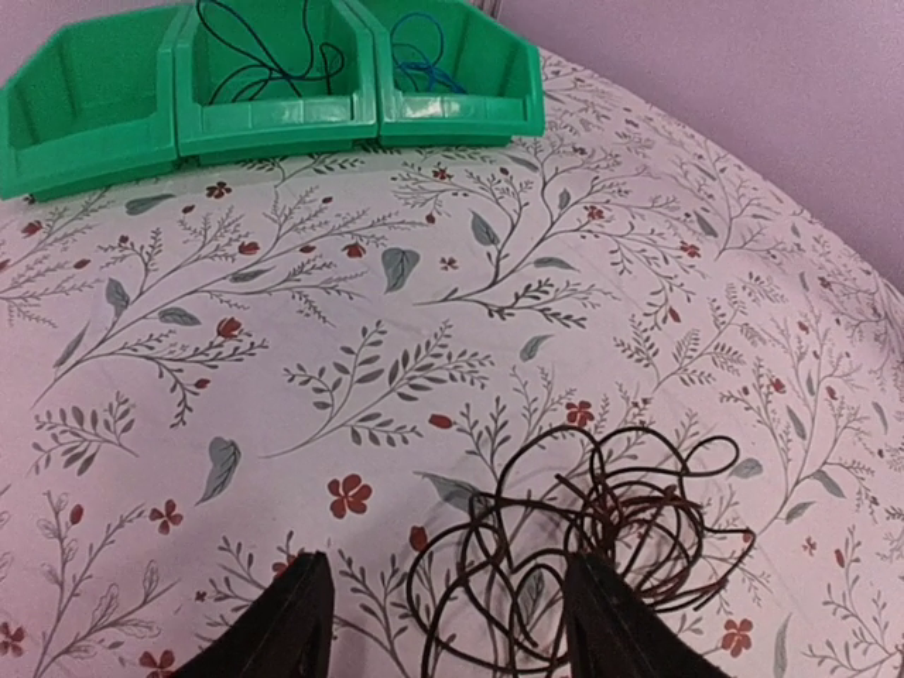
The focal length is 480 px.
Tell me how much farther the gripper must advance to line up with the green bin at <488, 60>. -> 13.6 inches
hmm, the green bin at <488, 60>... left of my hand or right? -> Right
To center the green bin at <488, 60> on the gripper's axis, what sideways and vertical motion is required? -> 1.2 inches to the right and 5.4 inches up
